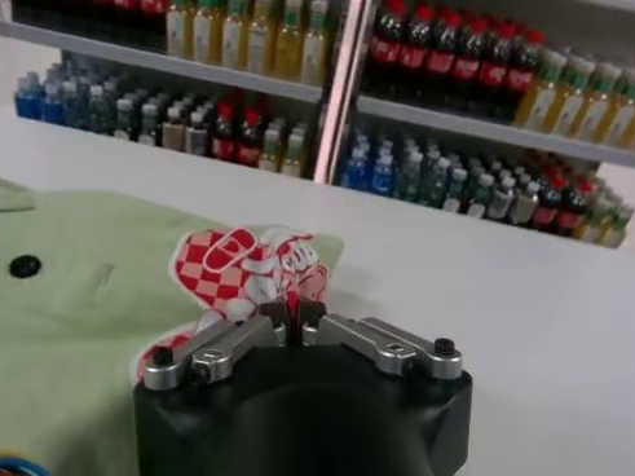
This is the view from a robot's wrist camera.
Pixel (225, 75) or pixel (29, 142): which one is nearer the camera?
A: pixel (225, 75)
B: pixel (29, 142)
B
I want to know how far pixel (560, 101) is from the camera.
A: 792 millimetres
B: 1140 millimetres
B
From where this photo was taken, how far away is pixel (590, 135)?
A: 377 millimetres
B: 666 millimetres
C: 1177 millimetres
C
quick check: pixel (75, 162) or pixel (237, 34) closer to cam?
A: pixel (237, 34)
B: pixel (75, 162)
B
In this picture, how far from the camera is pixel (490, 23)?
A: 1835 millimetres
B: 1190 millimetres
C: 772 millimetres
B
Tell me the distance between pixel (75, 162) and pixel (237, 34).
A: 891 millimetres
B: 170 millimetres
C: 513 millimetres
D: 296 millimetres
A
